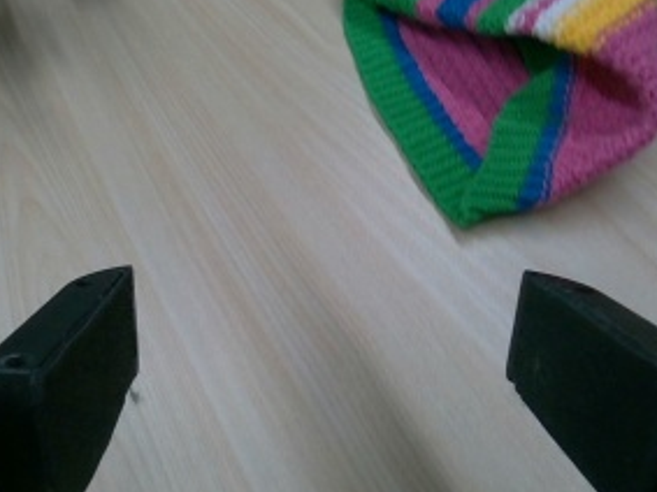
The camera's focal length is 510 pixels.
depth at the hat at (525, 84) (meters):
0.200
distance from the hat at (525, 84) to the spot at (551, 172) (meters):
0.045
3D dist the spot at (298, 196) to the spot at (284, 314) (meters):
0.050
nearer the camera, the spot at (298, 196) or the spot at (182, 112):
spot at (298, 196)
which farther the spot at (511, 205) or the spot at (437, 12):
spot at (437, 12)
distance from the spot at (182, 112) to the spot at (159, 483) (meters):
0.160
